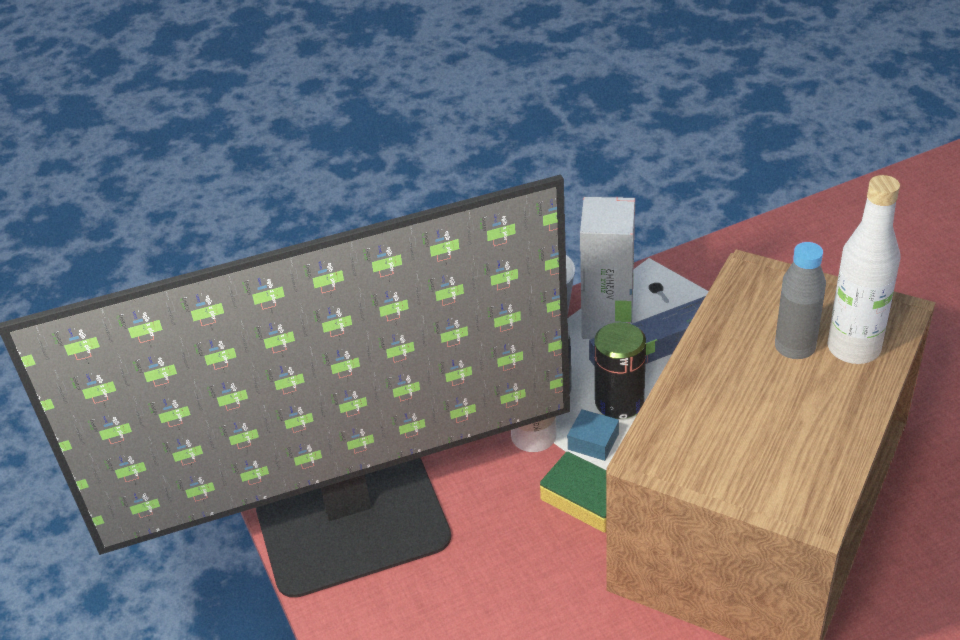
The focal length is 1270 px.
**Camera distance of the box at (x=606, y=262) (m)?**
1.70

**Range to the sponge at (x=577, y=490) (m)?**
1.56

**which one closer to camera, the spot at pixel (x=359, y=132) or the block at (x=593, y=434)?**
block at (x=593, y=434)

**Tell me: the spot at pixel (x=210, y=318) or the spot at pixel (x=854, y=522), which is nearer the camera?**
spot at pixel (x=210, y=318)

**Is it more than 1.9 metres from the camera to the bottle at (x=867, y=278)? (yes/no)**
no

